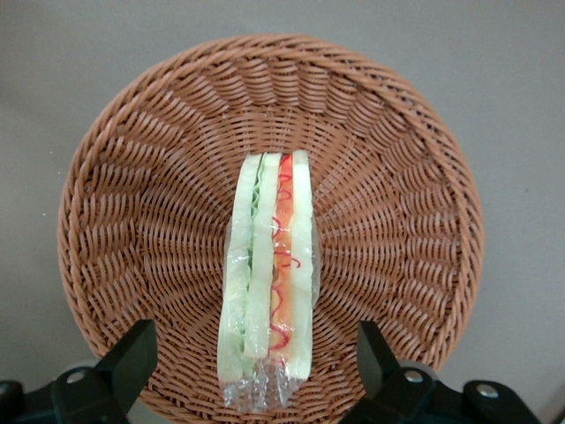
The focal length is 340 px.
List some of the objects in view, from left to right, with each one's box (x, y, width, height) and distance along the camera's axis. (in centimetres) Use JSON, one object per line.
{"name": "brown wicker basket", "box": [58, 34, 425, 389], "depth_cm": 27.4}
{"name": "wrapped sandwich", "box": [217, 151, 103, 260], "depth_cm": 17.0}

